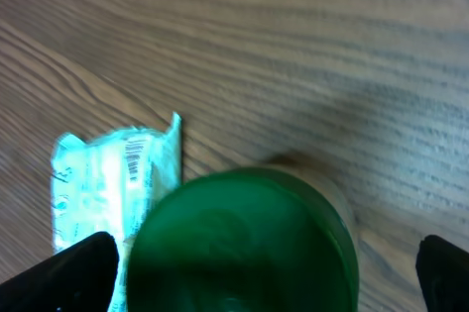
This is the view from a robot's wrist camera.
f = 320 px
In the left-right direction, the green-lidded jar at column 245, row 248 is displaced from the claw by 0.6 centimeters to the left.
